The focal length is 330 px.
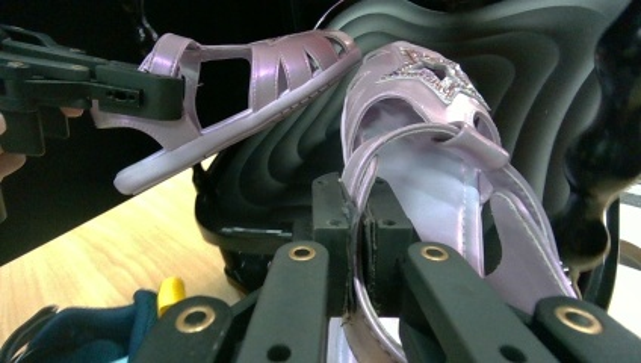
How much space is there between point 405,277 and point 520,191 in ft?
0.23

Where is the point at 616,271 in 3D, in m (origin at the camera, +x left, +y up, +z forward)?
(-0.133, -0.041, 0.147)

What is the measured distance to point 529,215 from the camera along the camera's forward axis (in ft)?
0.38

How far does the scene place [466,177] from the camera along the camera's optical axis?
0.12 metres

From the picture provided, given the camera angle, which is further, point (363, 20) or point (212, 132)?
point (363, 20)

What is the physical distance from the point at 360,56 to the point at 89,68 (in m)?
0.15

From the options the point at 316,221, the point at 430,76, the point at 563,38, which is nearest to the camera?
the point at 316,221

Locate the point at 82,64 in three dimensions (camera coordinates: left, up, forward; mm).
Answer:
(124, 61, 171)

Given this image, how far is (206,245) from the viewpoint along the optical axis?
1.270 feet

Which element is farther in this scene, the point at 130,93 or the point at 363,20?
the point at 363,20

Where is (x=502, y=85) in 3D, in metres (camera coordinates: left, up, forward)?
(-0.125, 0.065, 0.223)

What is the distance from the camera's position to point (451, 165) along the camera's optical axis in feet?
0.41

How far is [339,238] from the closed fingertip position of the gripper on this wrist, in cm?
3.5

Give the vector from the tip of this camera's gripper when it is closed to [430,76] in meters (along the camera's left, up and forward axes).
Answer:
(-0.033, 0.046, 0.012)

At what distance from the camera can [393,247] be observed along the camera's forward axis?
7.9 cm

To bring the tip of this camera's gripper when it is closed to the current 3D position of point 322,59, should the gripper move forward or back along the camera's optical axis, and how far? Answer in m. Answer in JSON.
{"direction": "forward", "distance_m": 0.082}

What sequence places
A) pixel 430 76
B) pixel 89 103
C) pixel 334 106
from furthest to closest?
pixel 334 106, pixel 89 103, pixel 430 76

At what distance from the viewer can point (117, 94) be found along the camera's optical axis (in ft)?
0.55

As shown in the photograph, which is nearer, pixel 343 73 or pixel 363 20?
pixel 343 73

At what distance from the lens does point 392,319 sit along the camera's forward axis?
0.08 metres

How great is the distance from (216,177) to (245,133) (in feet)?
0.33

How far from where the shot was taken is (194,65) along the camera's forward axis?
20.4cm

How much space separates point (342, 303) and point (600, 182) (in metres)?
0.07

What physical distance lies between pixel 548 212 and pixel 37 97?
253mm

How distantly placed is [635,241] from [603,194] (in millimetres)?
318

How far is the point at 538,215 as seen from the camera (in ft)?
0.37

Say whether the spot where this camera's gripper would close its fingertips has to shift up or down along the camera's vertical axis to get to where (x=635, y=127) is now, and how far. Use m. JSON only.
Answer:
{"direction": "up", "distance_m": 0.019}
